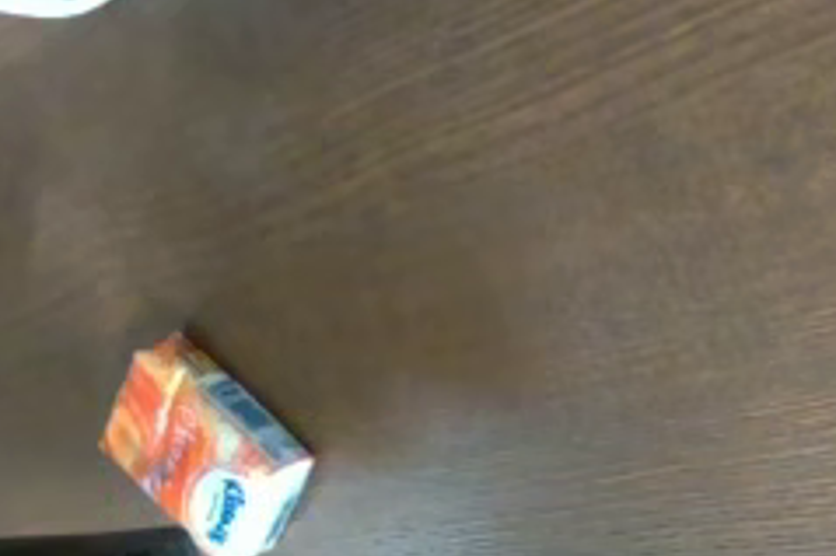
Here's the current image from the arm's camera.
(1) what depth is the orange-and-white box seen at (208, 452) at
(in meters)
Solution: 0.403
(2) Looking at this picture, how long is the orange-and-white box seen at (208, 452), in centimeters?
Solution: 8.0
